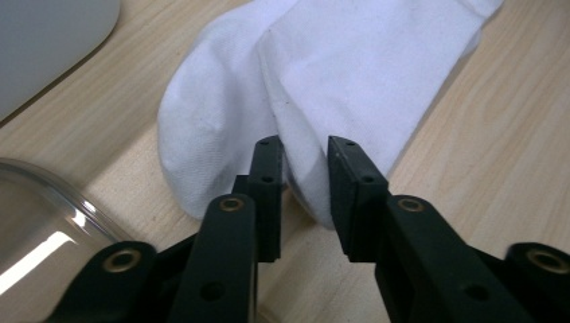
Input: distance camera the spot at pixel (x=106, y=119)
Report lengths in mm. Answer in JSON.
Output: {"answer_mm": 124}
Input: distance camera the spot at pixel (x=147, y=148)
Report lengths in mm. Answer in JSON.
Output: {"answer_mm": 123}
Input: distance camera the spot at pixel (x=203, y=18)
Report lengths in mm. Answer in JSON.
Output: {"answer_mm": 144}
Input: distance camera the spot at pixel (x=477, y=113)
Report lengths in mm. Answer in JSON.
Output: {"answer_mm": 150}
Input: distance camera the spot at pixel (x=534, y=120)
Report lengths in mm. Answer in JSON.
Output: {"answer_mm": 153}
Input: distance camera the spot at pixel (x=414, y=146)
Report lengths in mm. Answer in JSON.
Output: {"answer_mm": 140}
